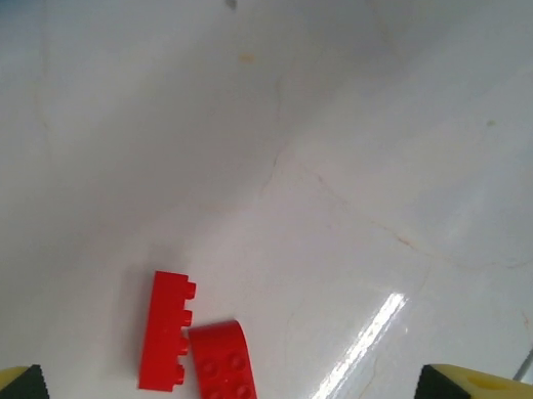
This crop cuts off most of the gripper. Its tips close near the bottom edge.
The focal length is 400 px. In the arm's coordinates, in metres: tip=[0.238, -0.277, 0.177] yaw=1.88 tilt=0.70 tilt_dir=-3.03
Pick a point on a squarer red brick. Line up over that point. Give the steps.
Squarer red brick: pixel (221, 366)
Spot straight below the gripper: (188, 353)
Error right in the picture ≈ 0.019 m
Error up in the picture ≈ -0.007 m
Picture right, in the arm's axes = (cos(yaw), sin(yaw)) = (cos(1.88), sin(1.88)) = (-0.304, 0.953)
Picture up, in the arm's axes = (-sin(yaw), cos(yaw)) = (-0.953, -0.304)
Move = error right × picture right + error up × picture up = 0.019 × (-0.304, 0.953) + (-0.007) × (-0.953, -0.304) = (0.001, 0.020) m
Goal = tip + move = (0.238, -0.277) + (0.001, 0.020) = (0.239, -0.257) m
Distance to move = √(0.001² + 0.020²) = 0.02002 m
Lined up to begin with (within 0.02 m)? 0.02002 ≥ 0.02, so no
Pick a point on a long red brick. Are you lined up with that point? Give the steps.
Long red brick: pixel (165, 330)
Spot straight below the gripper: (188, 353)
Error right in the picture ≈ -0.013 m
Error up in the picture ≈ 0.014 m
Picture right, in the arm's axes = (cos(yaw), sin(yaw)) = (cos(1.88), sin(1.88)) = (-0.304, 0.953)
Picture up, in the arm's axes = (-sin(yaw), cos(yaw)) = (-0.953, -0.304)
Move = error right × picture right + error up × picture up = -0.013 × (-0.304, 0.953) + 0.014 × (-0.953, -0.304) = (-0.009, -0.017) m
Goal = tip + move = (0.238, -0.277) + (-0.009, -0.017) = (0.229, -0.294) m
Distance to move = √((-0.009)² + (-0.017)²) = 0.019 m
Lined up (within 0.02 m)? 0.019 < 0.02, so yes
